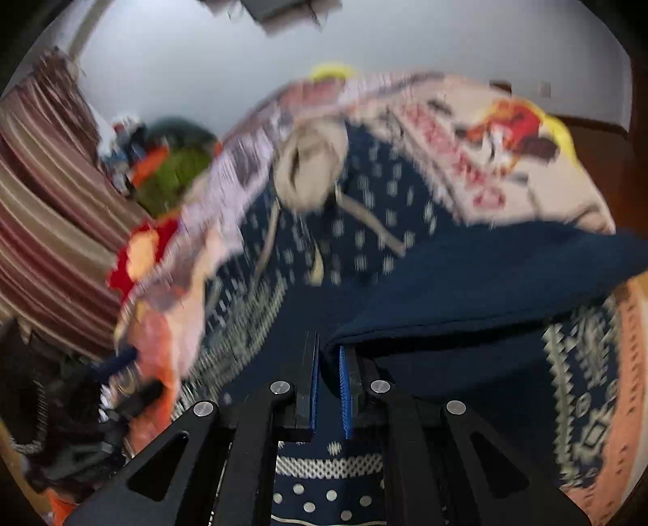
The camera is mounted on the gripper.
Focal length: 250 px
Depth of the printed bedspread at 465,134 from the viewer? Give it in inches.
10.3 inches
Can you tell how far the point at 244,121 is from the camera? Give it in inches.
23.7 inches
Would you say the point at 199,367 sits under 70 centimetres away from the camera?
Yes
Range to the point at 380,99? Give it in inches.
16.5 inches
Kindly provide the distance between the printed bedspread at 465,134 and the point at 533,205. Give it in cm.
15.3 centimetres
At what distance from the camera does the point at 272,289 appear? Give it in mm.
292 millimetres
